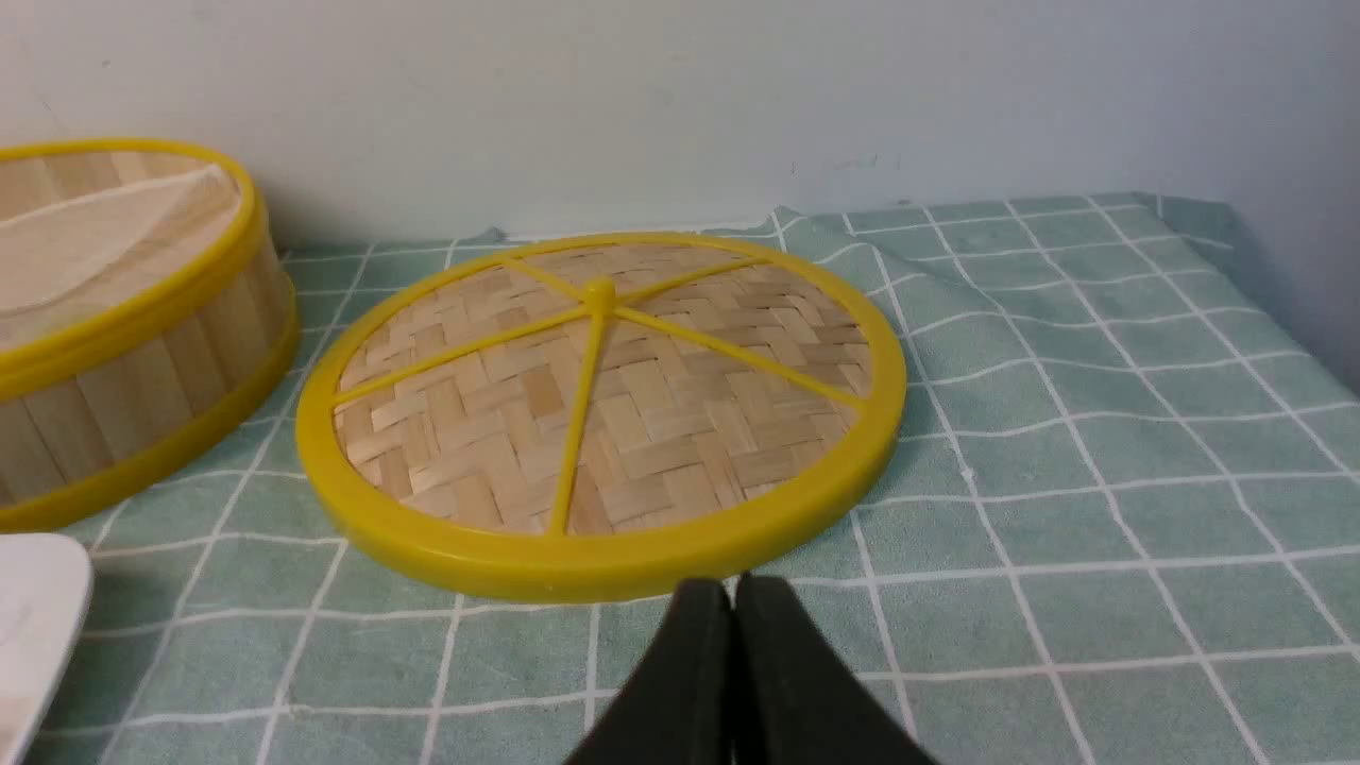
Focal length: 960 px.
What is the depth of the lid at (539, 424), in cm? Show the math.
True size ≈ 24.0 cm
Opposite edges: (298, 449), (907, 388)
Size in pixels = √((907 − 298)² + (449 − 388)²) = 612 px
Depth = focal length × true size ÷ size in pixels = 960 × 24.0 ÷ 612 = 37.6 cm
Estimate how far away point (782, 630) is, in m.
0.099
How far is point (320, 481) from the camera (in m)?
0.359
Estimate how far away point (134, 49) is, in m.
0.489
